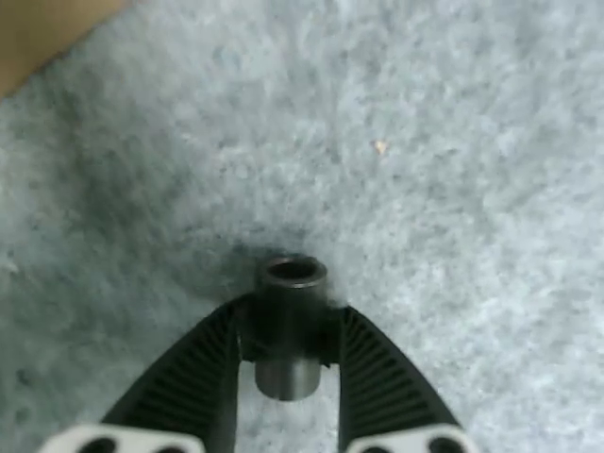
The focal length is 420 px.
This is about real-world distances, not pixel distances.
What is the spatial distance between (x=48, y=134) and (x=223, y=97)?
52 mm

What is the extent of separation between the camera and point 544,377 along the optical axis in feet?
0.388

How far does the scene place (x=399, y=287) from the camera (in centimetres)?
11.8

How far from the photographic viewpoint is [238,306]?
0.115 m

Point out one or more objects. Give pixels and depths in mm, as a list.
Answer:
- dark sleeve [292,283]: 102 mm

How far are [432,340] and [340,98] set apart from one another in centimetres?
7.1

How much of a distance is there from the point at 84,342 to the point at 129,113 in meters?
0.070

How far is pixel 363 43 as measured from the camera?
0.110m

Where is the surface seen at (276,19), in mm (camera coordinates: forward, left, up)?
(111, 9, 54)

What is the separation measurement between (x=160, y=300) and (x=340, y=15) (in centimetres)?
9.3

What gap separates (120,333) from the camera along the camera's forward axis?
128 millimetres

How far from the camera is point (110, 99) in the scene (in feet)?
0.389

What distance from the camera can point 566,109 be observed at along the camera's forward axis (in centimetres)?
10.7

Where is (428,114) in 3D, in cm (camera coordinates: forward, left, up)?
(11.1, -3.0, 2.9)

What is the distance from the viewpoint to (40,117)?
12.1 centimetres
